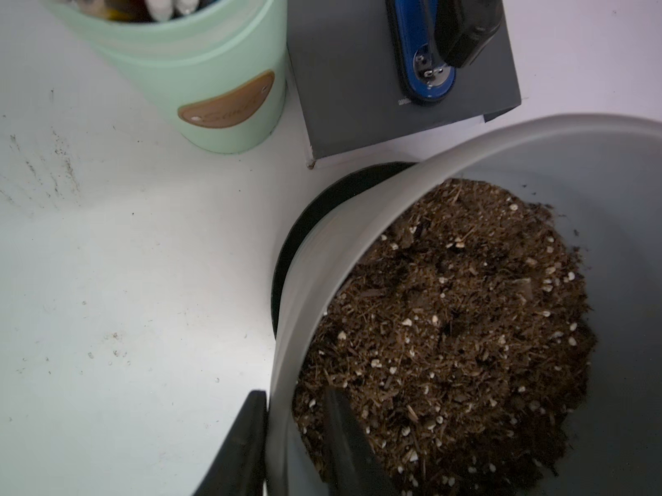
- vertical error from the gripper's centerline to the blue stapler seen at (422, 63), wrist view: Up by 0.11 m
- the blue stapler seen at (422, 63) L/R of the jaws: Right
- the blue stapler seen at (422, 63) distance along gripper axis: 0.17 m
